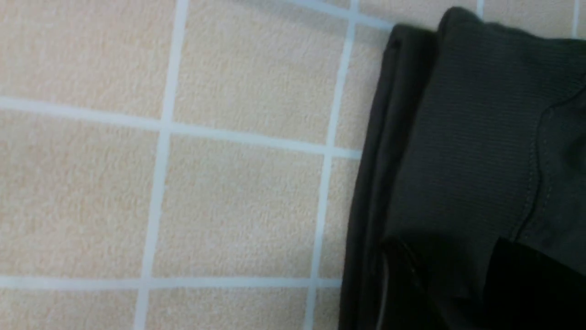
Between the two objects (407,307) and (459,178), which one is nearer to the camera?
(407,307)

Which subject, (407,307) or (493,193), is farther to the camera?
(493,193)

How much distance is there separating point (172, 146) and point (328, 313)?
0.070 m

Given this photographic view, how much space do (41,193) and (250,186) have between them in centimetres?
5.3

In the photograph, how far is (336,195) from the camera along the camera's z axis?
0.129 m

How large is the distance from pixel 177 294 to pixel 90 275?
23mm

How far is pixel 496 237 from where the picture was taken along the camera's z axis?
0.483 feet

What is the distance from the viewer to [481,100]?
14.1 cm

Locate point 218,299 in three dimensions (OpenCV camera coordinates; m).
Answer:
(-0.021, 0.037, 0.117)

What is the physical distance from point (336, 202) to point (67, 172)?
7.5cm

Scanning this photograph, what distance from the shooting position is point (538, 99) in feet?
0.490

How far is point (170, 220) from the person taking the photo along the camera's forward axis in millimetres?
111

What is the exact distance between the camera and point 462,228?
5.57 inches

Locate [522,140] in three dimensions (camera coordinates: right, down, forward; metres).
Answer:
(0.080, -0.010, 0.146)

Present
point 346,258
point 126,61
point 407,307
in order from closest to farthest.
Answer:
point 407,307 < point 126,61 < point 346,258

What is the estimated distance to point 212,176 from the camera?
0.115 metres

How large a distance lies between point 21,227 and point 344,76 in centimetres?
9.7

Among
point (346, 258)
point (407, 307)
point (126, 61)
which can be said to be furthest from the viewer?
point (346, 258)

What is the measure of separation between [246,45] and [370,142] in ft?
0.159

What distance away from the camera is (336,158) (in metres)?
0.129

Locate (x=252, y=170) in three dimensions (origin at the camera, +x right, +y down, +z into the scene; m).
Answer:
(-0.012, 0.000, 0.119)

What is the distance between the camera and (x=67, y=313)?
0.106 meters
